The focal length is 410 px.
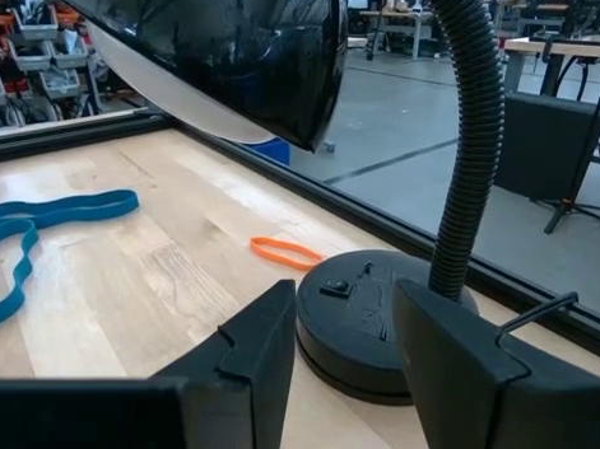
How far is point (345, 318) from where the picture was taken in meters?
0.267

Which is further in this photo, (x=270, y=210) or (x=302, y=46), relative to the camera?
(x=270, y=210)

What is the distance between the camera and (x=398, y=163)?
2800 mm

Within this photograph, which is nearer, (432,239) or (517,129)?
(432,239)

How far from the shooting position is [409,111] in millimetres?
3975

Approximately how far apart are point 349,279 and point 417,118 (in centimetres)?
374.4

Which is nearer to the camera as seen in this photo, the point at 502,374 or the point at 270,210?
the point at 502,374

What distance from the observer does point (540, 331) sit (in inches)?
11.59

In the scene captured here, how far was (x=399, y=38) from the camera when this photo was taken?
6.126 meters

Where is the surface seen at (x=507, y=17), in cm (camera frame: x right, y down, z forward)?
(188.9, -189.0, 370.4)

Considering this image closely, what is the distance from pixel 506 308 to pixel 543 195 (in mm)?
2402

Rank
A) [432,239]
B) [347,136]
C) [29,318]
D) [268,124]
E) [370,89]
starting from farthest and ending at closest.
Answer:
[370,89] > [347,136] > [432,239] > [29,318] > [268,124]

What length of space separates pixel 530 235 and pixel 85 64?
7.642ft

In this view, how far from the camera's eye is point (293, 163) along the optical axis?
2.800 metres

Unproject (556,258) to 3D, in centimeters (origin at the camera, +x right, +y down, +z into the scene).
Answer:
(118.1, 15.8, 187.9)

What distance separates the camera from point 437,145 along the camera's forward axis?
3.132m

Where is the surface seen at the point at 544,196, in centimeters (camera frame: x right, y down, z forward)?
(141.1, -16.2, 235.2)

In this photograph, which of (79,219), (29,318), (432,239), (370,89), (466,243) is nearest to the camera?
(466,243)

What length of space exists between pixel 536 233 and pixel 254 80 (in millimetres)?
2287

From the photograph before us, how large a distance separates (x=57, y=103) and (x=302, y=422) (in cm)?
221.8

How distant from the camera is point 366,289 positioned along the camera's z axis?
29.3cm

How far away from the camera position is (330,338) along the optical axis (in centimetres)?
25.3

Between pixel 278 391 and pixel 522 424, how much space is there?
43 mm
